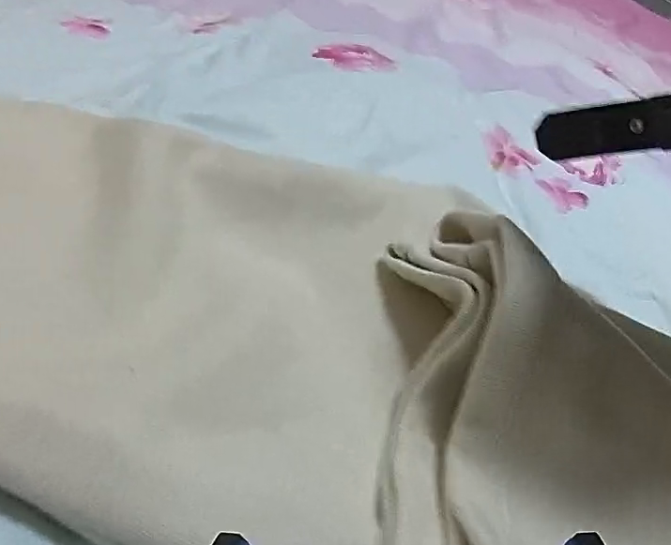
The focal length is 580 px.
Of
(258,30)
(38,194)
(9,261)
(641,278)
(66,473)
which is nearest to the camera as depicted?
(66,473)

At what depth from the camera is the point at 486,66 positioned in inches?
21.50

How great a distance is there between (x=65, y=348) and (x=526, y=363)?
160 millimetres

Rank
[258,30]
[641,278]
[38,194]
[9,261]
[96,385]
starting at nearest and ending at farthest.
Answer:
[96,385]
[9,261]
[38,194]
[641,278]
[258,30]

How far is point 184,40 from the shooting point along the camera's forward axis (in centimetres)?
46.1

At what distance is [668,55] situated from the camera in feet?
3.833

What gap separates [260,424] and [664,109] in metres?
0.167

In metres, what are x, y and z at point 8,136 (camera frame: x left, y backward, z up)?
(0.182, -0.280, 0.084)

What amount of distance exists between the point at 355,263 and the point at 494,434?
0.113 m

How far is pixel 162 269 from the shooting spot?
0.770ft

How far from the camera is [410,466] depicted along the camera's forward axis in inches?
7.02

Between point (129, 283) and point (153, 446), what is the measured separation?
83 millimetres

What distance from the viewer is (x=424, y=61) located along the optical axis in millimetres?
487

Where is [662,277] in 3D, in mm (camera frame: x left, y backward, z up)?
(-223, -354, 5)

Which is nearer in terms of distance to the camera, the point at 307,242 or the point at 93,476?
the point at 93,476

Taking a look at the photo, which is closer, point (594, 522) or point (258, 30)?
point (594, 522)

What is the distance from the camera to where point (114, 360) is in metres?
0.187

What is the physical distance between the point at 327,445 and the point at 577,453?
0.086m

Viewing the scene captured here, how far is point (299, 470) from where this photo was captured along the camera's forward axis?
0.174 m

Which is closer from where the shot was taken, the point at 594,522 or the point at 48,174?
the point at 594,522

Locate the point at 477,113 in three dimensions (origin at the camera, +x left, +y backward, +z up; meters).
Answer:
(-0.107, -0.436, 0.129)

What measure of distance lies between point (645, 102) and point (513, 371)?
103 millimetres

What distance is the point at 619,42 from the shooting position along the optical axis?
3.121 ft
